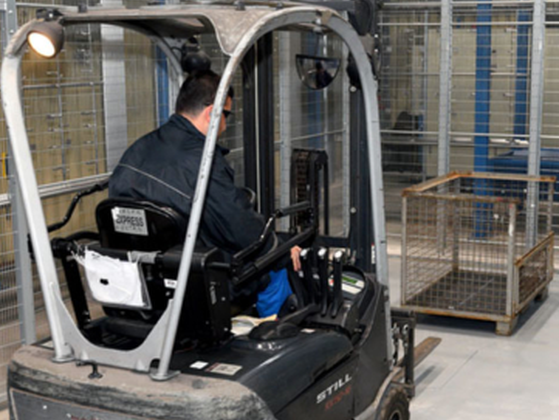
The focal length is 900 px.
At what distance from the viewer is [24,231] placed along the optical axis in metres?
5.47

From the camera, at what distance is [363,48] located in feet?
13.4

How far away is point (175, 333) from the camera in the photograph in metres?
3.34

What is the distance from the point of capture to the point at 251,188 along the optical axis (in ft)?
15.8

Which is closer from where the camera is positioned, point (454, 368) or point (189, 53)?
point (189, 53)

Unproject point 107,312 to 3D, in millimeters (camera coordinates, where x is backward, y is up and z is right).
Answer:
(-3711, -414, -691)

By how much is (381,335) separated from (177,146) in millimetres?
1434

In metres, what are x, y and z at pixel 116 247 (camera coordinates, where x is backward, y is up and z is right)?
(-3.45, -0.14, -0.61)

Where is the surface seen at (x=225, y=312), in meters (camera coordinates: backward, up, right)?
(-3.48, -0.39, -0.21)

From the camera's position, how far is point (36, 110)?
21.3 feet

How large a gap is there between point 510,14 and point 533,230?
2277mm

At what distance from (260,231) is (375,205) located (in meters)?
0.76

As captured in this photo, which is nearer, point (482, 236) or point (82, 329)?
point (82, 329)

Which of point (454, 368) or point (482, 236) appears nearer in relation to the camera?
point (454, 368)

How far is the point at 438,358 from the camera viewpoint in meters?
6.26

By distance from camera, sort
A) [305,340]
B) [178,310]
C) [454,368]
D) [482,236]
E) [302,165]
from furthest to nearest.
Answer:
[482,236] > [454,368] > [302,165] > [305,340] > [178,310]

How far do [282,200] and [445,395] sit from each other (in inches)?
121

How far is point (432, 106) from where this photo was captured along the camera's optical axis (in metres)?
9.77

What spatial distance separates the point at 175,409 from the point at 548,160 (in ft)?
23.4

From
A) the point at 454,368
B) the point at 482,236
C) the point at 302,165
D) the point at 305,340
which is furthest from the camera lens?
the point at 482,236

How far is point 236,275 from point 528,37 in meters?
6.46

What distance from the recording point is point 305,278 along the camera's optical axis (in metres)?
4.13

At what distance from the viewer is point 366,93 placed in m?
4.14
